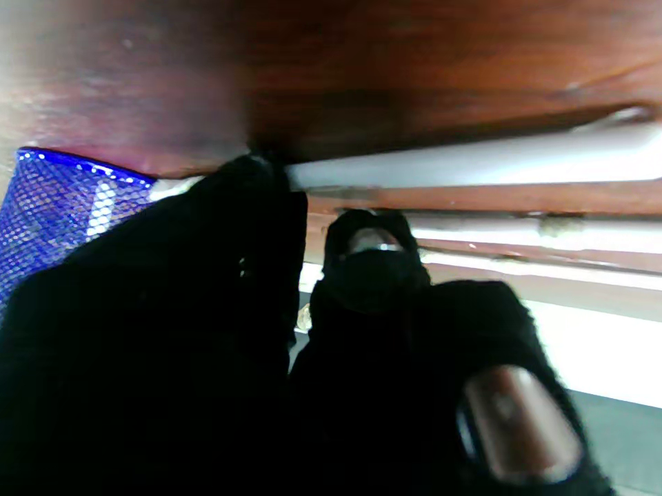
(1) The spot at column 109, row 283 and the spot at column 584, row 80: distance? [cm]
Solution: about 7.7 cm
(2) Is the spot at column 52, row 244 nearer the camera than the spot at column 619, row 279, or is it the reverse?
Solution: the spot at column 52, row 244
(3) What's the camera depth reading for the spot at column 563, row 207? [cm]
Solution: about 10.3 cm
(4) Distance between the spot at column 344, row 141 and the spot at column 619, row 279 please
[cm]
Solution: about 15.8 cm
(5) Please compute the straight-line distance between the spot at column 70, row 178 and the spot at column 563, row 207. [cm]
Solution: about 17.2 cm
